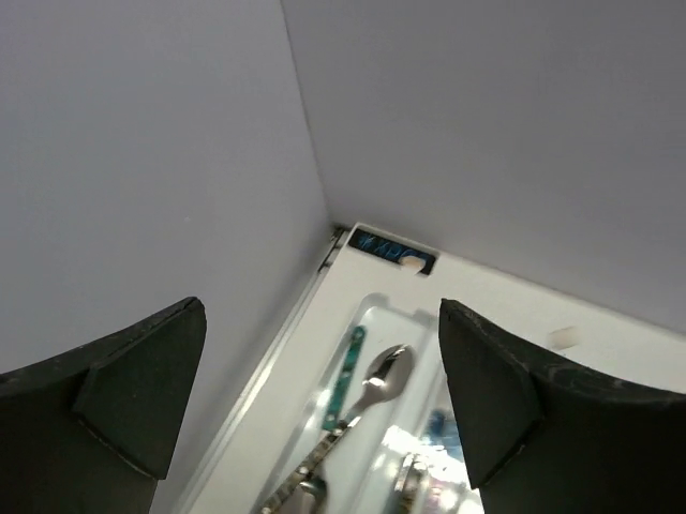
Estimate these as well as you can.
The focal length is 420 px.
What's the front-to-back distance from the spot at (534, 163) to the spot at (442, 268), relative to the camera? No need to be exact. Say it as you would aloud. One hundred sixty-one millimetres.
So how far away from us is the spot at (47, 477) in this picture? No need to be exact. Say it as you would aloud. Seventy-one millimetres.
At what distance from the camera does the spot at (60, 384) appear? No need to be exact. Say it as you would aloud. Seventy-four millimetres.
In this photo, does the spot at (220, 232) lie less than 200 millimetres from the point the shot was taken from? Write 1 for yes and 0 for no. 0
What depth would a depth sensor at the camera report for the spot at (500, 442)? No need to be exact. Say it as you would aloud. Ninety-two millimetres.
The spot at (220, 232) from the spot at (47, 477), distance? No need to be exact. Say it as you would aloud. Three hundred one millimetres.
